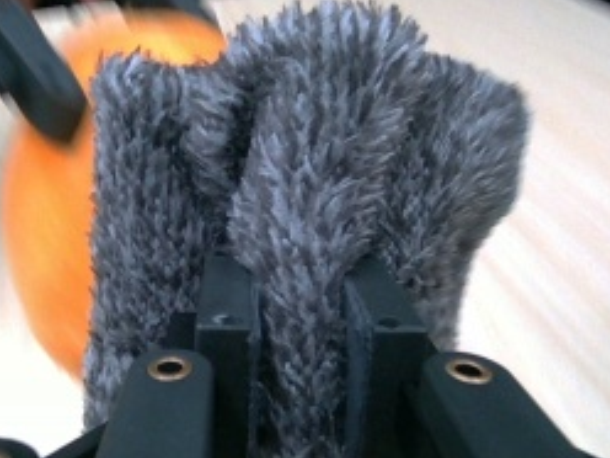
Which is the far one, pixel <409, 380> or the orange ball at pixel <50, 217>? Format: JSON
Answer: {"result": "orange ball at pixel <50, 217>"}
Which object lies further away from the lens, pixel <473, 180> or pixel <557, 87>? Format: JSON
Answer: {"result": "pixel <557, 87>"}
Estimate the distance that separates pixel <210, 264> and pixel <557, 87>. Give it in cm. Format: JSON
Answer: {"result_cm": 39.9}
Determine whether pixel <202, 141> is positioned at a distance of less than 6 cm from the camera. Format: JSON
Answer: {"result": false}
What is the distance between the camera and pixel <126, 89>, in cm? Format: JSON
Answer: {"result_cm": 7.9}
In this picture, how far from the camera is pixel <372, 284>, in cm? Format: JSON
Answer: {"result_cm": 8.4}
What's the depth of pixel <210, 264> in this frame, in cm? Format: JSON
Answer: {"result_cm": 8.6}
